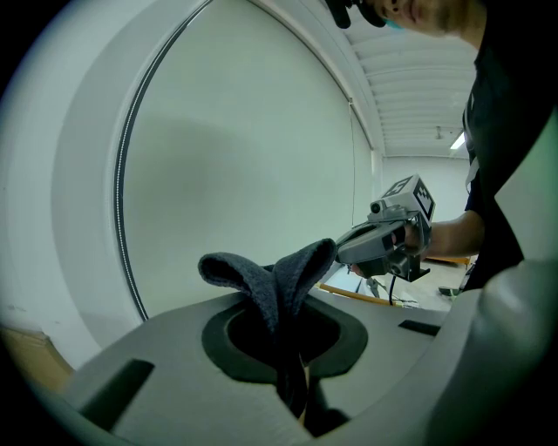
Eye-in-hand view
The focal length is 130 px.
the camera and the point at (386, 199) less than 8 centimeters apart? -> no
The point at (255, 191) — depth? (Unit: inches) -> approximately 18.4 inches
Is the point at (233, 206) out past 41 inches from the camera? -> no
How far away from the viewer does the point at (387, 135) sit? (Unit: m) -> approximately 2.364 meters
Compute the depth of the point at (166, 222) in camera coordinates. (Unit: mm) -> approximately 282 millimeters
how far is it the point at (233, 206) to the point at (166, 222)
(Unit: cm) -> approximately 20.1 centimeters
